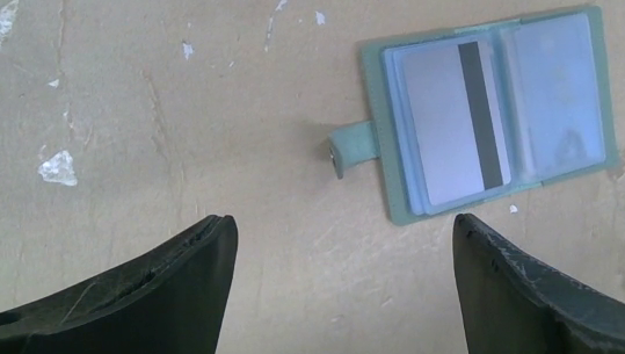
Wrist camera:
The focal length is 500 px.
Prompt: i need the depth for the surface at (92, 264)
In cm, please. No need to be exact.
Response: 27 cm

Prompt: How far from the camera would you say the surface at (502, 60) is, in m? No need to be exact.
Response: 0.28 m

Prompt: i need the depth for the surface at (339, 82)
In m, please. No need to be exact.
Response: 0.27 m

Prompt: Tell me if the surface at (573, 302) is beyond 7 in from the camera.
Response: no

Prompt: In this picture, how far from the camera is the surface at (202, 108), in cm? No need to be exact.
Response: 26 cm

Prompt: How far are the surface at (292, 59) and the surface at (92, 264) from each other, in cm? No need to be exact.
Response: 15 cm

